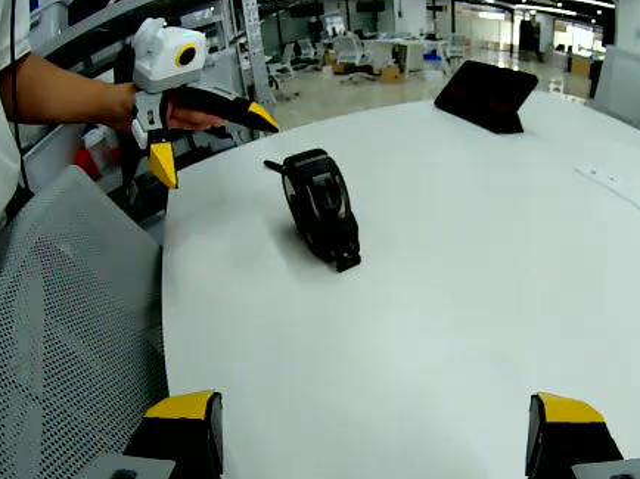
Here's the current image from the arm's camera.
Prompt: For this photo, is the spot at pixel (437, 186) or the spot at pixel (533, 123) closer to the camera?
Response: The spot at pixel (437, 186).

Prompt: What is the depth value of the spot at pixel (224, 68)?
Response: ~103.1 cm.

Prompt: the depth at the spot at pixel (272, 44)?
Response: ~483.8 cm.

Prompt: Check whether the distance from the camera to the spot at pixel (223, 92) exceeds 60 cm. Answer yes or no.
Response: No.

Prompt: Which of the spot at pixel (459, 182) or the spot at pixel (332, 174) is the shorter distance from the camera?
Response: The spot at pixel (332, 174).

Prompt: Measure how far the spot at pixel (223, 92) and the spot at pixel (332, 174) are from each other.
Response: ~18.0 cm.

Prompt: I'm wondering how far the spot at pixel (224, 68) is from the spot at pixel (459, 182).
Response: ~104.5 cm.

